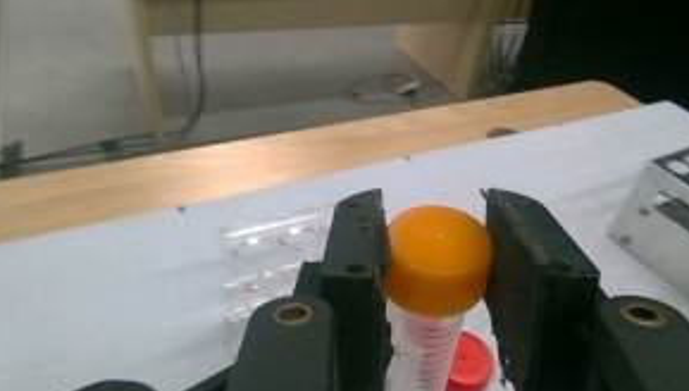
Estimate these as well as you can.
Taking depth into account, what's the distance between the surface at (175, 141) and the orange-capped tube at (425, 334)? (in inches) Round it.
66 in
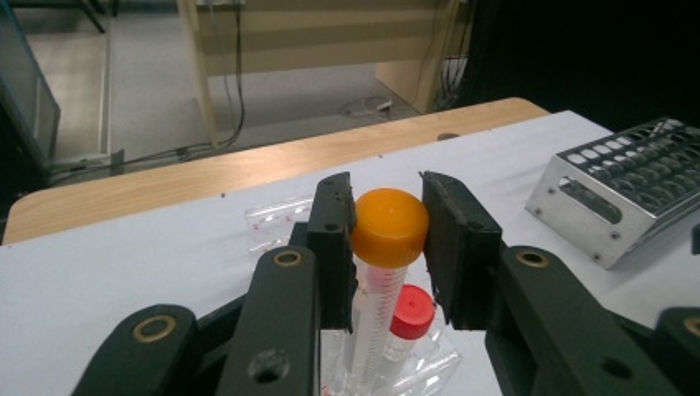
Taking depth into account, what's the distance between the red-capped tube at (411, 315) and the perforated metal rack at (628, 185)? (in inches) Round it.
12 in
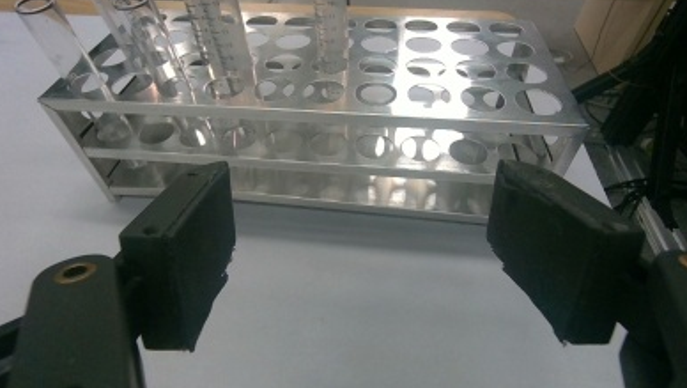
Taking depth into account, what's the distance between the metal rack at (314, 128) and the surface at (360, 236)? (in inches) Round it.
3 in
